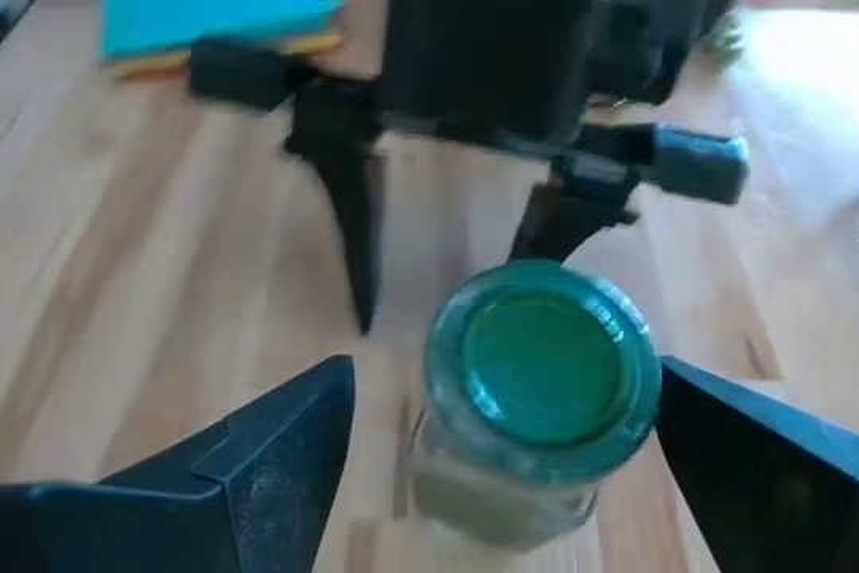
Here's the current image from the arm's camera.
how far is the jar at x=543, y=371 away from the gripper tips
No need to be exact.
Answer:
2 cm
